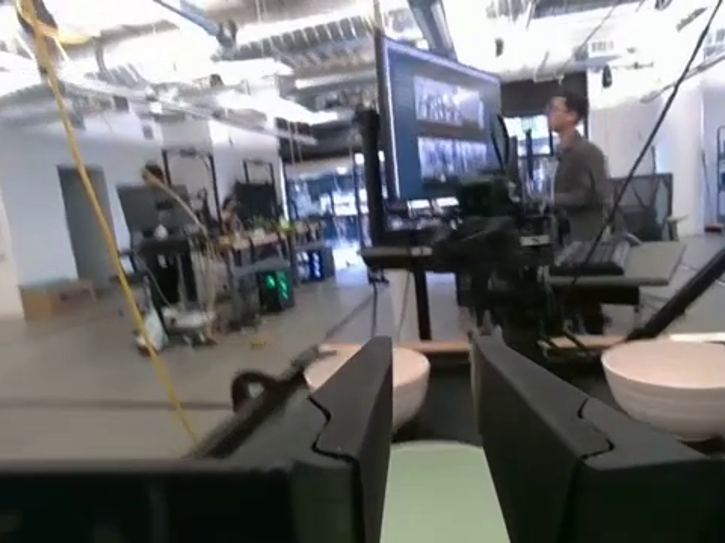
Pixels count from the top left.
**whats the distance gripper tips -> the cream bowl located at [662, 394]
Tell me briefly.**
17.3 inches.

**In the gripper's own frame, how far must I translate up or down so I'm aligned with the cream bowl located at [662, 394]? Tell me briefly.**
Move 8.2 inches down.

